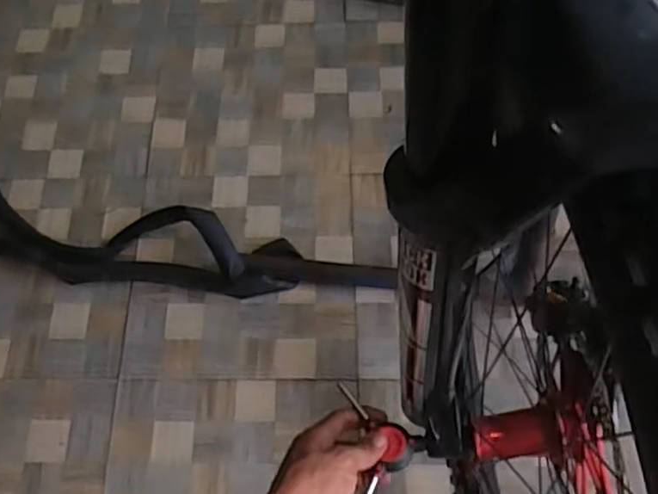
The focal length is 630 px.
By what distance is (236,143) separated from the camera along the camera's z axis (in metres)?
1.254

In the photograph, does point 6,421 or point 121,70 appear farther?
point 121,70

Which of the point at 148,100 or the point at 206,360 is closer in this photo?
the point at 206,360

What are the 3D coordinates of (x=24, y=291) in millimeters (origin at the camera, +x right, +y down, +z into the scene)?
(-551, 80, 1116)

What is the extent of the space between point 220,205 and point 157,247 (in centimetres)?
14.2

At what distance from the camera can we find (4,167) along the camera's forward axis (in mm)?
1215

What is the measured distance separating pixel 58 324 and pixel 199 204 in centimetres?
33.7

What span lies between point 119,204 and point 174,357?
33.2 cm

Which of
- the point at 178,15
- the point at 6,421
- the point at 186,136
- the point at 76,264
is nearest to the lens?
the point at 6,421

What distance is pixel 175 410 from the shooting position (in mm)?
1025

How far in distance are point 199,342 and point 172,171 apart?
1.182ft

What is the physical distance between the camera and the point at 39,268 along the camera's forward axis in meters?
1.134

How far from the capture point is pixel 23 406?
40.10 inches

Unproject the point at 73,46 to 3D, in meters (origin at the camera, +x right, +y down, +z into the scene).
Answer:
(-0.565, -0.443, 1.373)

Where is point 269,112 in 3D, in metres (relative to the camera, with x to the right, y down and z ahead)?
(-0.121, -0.273, 1.280)

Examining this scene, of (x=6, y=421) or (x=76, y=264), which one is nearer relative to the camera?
(x=6, y=421)

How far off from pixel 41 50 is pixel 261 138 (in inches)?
21.88

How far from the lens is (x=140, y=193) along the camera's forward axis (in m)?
1.211

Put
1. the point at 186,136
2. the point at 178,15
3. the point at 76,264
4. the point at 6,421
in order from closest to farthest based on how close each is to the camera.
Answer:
the point at 6,421
the point at 76,264
the point at 186,136
the point at 178,15

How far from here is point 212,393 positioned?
1.037m

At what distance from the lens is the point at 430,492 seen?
971 millimetres

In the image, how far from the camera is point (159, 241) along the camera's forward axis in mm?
1160

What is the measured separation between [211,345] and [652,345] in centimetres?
91.4
